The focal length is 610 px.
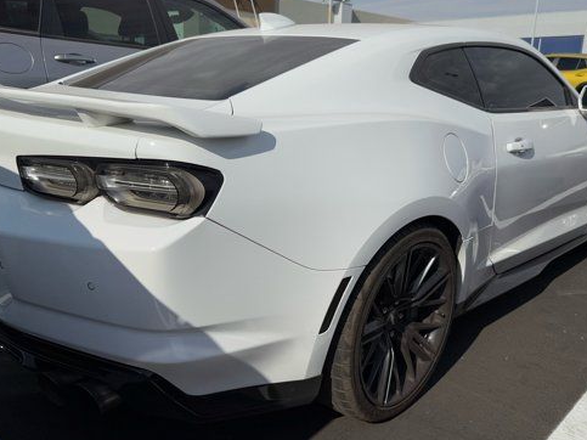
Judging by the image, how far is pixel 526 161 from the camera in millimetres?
2932

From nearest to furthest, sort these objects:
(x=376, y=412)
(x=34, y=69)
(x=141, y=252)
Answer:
(x=141, y=252), (x=376, y=412), (x=34, y=69)

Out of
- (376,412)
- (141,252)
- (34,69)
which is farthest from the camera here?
(34,69)

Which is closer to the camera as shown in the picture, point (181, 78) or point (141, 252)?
point (141, 252)

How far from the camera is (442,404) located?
8.36 ft

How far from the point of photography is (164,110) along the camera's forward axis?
1600 millimetres

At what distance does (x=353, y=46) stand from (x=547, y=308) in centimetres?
203

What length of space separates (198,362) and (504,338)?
6.45 feet

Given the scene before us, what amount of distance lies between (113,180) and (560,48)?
171 ft

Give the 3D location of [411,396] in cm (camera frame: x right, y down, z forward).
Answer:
(47, 71, 247)

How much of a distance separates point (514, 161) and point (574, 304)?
4.16 feet

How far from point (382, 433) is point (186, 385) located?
93cm

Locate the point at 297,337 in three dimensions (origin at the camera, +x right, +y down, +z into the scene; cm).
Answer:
(1, 37, 191)

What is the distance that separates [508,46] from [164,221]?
235cm

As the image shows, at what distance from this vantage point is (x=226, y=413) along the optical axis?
6.14ft

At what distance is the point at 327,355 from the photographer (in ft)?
6.79

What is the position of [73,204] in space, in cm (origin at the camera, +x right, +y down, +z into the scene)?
(-64, -4, 178)

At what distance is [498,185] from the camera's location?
2720 mm

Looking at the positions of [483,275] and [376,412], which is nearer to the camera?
[376,412]

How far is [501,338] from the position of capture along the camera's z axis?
3143 mm

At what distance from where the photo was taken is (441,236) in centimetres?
241

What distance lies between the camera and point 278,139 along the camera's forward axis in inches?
72.5

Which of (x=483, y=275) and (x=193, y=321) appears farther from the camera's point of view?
(x=483, y=275)
